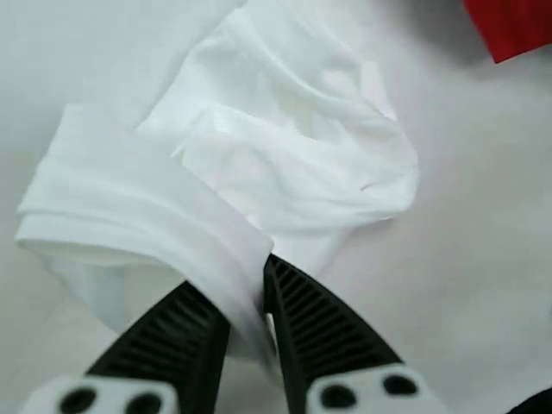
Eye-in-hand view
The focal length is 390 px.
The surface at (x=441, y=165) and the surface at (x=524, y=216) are 5.4cm apart.
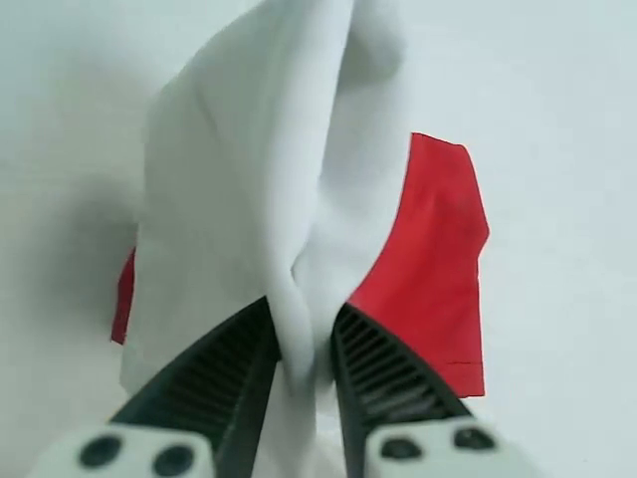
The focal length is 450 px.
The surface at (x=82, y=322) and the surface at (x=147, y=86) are 14.4cm apart.
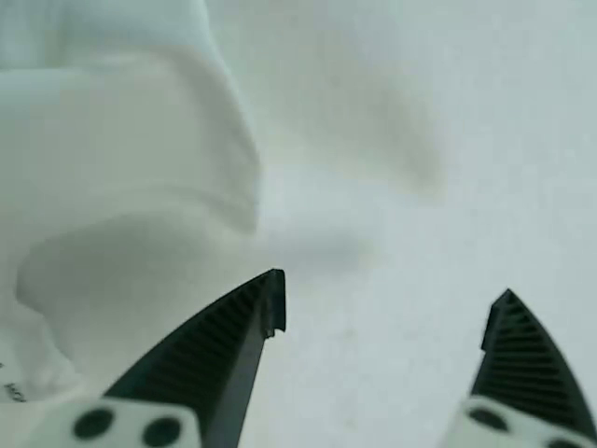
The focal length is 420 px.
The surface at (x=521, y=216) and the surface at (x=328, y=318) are 8.1cm apart.
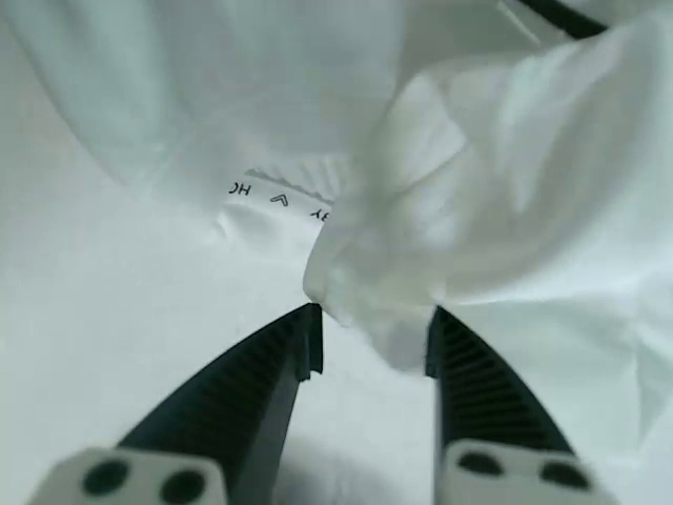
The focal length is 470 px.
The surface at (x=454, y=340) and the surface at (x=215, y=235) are 8.7cm apart.
